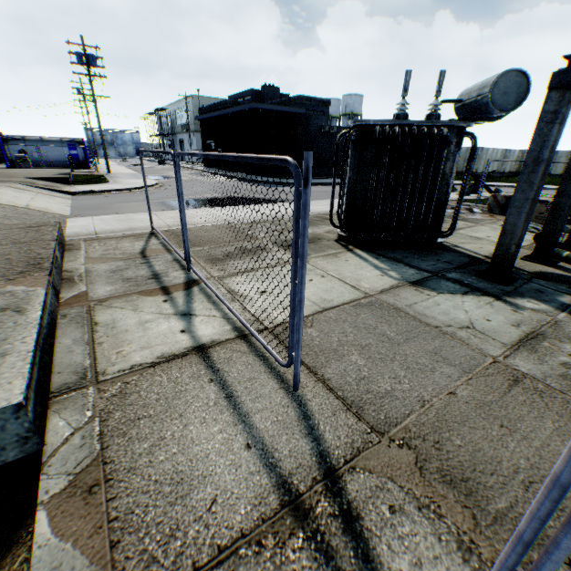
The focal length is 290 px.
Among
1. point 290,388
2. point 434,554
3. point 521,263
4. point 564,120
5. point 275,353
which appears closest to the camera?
point 434,554

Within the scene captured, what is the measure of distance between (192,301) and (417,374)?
3.35 metres

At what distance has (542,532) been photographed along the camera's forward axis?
1905mm

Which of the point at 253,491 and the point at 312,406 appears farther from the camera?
the point at 312,406

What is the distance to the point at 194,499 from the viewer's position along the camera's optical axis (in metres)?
2.04

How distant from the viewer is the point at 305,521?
6.34ft

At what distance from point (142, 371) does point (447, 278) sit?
5.57m

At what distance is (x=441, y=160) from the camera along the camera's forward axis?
642 centimetres

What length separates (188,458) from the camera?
2.31 metres

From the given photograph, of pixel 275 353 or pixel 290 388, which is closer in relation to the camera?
pixel 290 388

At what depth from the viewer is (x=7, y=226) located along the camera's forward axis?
21.7 feet

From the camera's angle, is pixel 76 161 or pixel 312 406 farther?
pixel 76 161

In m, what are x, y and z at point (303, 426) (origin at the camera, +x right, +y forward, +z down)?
(0.16, 2.60, 1.25)

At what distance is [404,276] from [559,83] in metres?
3.74

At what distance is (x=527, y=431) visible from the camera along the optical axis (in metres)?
2.60

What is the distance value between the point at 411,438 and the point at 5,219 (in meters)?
10.9

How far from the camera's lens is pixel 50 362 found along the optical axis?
124 inches

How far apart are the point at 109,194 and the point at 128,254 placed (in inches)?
478

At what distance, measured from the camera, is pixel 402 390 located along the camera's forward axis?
302cm

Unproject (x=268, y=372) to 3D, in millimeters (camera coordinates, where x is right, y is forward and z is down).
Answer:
(-186, 3216, 958)

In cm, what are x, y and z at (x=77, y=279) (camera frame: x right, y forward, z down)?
(-379, 532, -11)

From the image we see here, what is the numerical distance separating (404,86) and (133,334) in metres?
7.54

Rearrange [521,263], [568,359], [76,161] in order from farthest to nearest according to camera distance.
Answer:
[76,161] > [521,263] > [568,359]
